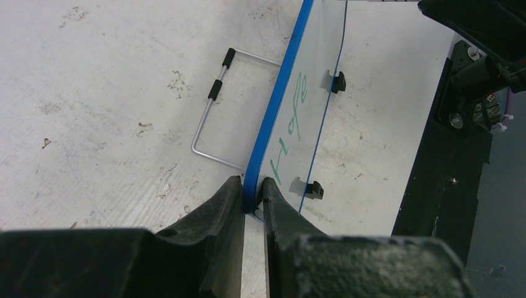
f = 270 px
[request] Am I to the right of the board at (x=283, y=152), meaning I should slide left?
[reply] no
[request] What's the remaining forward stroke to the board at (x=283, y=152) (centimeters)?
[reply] 2 cm
